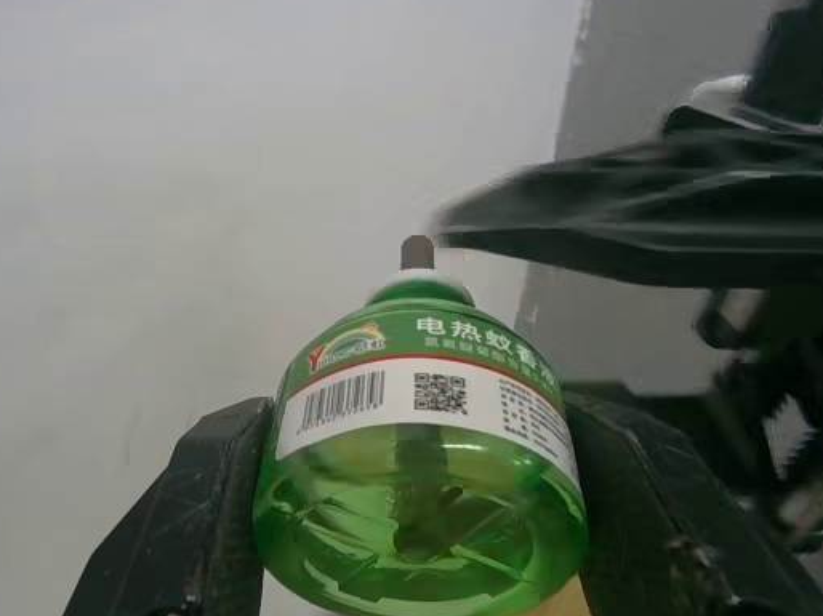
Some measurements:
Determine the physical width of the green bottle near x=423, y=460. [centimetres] About 4.8 centimetres
